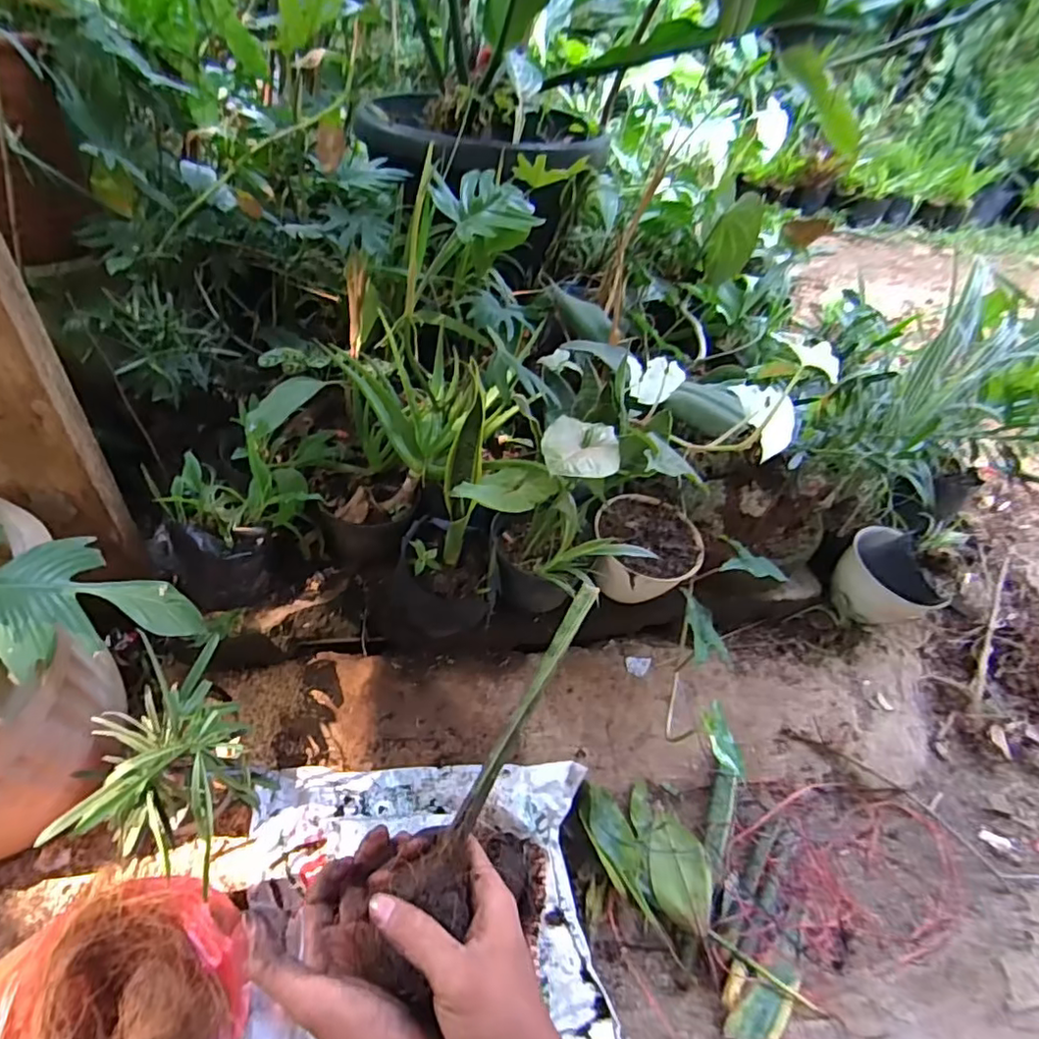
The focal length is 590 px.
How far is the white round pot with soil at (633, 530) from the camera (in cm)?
84.5
